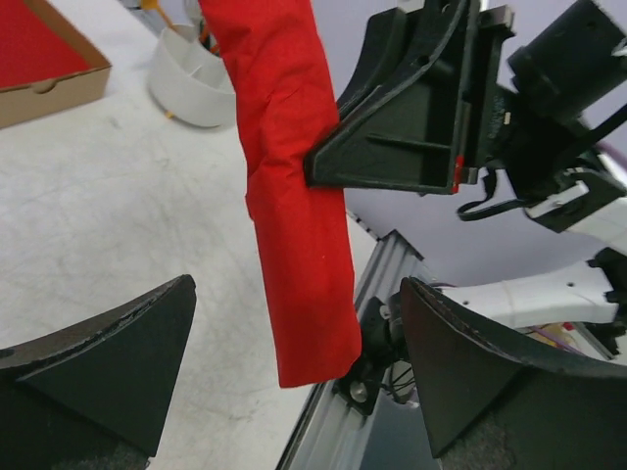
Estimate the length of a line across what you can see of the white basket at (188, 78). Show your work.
True size ≈ 15.8 cm
Edges: (158, 43), (227, 124)
Apparent size = √((227 - 158)² + (124 - 43)²) = 106 px
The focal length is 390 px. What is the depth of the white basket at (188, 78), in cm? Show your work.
Depth = focal length × true size / apparent size = 390 × 15.8 / 106 = 58.1 cm
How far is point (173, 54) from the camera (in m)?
0.584
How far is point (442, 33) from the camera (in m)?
0.185
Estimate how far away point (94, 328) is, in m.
0.091
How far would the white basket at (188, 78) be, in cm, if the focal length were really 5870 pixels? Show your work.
Depth = focal length × true size / apparent size = 5870 × 15.8 / 106 = 875.0 cm
